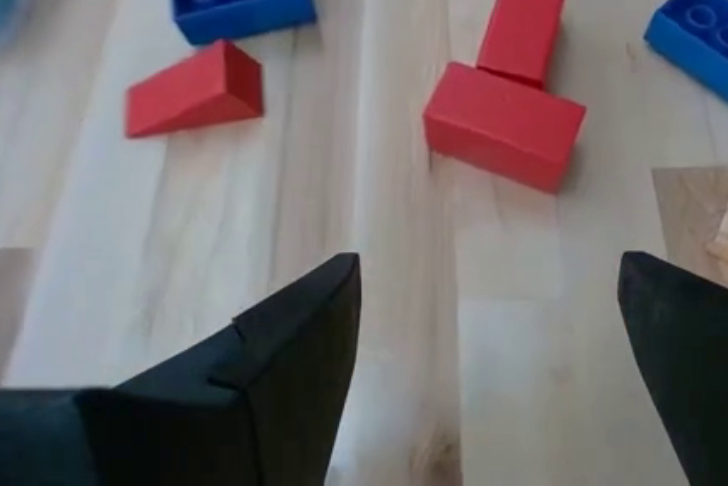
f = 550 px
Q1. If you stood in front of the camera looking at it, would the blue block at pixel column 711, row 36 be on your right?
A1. No

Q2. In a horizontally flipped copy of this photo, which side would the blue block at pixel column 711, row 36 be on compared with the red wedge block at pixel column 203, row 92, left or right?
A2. Left

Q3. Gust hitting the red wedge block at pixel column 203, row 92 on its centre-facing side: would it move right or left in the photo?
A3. Left

